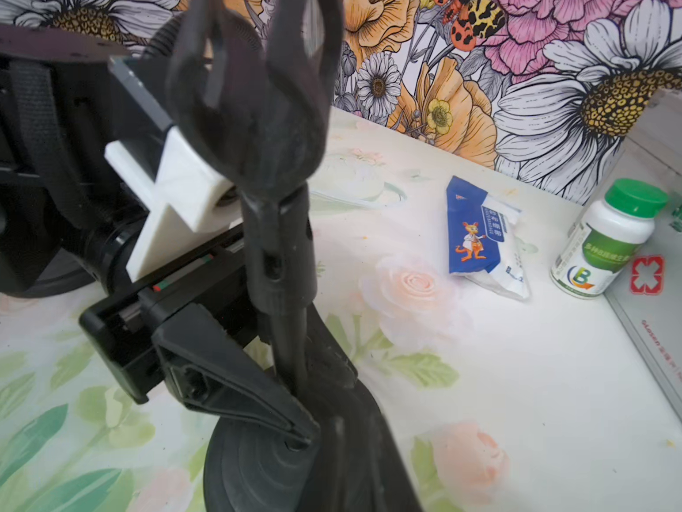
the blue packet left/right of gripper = right
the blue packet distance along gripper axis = 10.0 in
